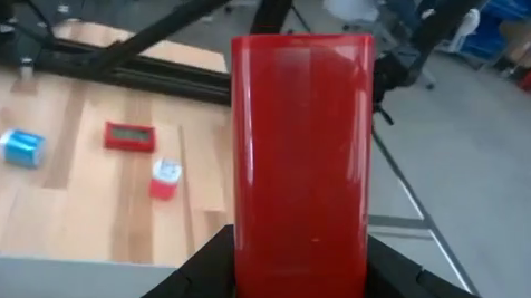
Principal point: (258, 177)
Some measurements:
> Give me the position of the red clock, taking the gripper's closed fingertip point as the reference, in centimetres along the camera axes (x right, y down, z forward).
(-17.5, -7.1, 34.8)
